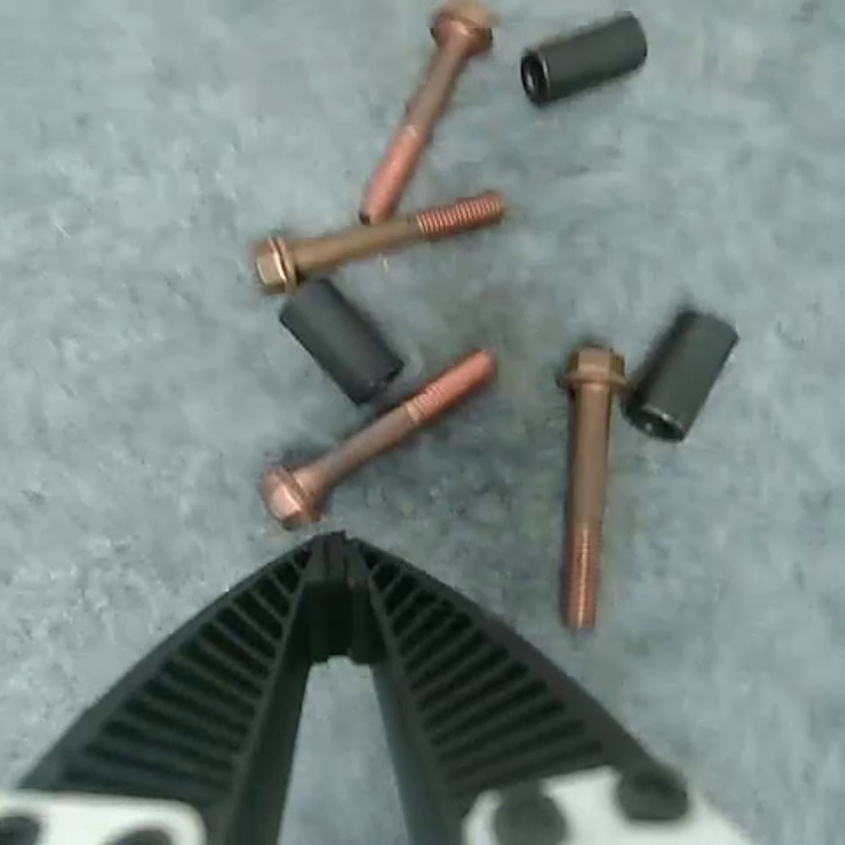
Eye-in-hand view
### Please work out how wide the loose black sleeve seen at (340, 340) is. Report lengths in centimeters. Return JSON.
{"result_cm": 1.8}

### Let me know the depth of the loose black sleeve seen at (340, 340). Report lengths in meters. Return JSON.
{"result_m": 0.214}

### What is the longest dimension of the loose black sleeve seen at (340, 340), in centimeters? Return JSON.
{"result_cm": 3.6}

